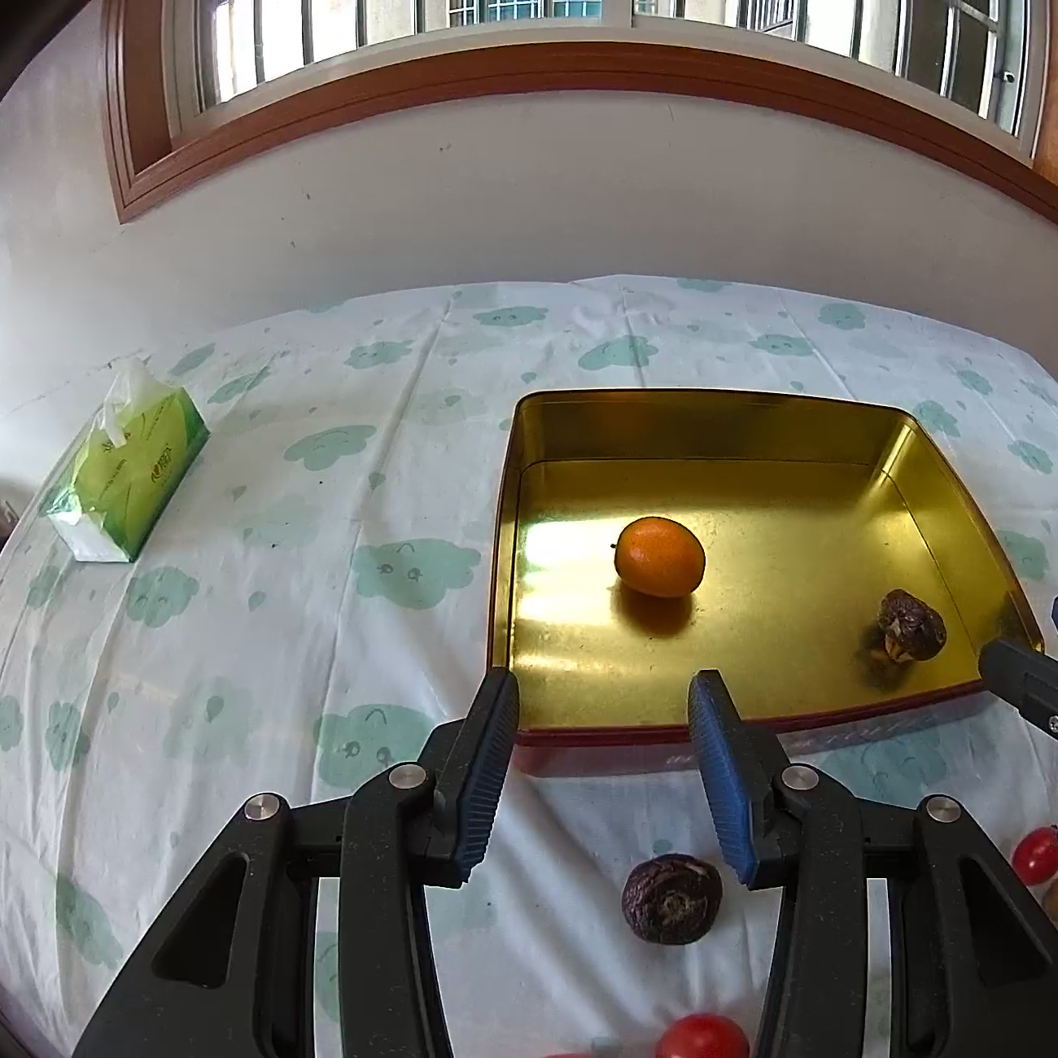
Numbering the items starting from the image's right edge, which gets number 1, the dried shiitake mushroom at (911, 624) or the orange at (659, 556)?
The dried shiitake mushroom.
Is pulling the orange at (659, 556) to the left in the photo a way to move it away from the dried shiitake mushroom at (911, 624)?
Yes.
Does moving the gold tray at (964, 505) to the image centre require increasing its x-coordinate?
No.
